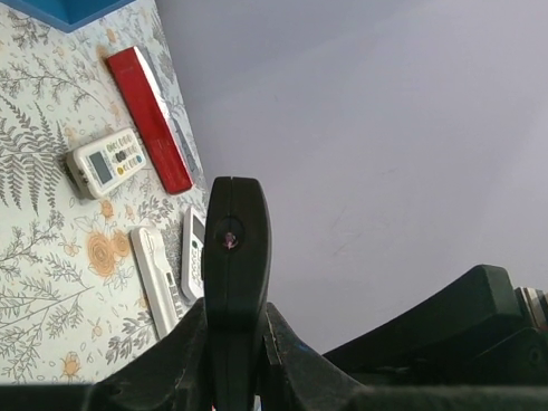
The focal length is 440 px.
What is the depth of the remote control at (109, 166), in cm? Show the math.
Actual size ≈ 4.7 cm
Endpoints: (97, 141), (119, 185)
Size in the image = sqrt((119 - 97)^2 + (185 - 141)^2) = 49 px
Distance = focal length * actual size / size in the image = 440 * 4.7 / 49 = 42.2 cm
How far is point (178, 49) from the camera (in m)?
0.815
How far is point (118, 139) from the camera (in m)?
0.470
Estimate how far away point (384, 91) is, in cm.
72.9
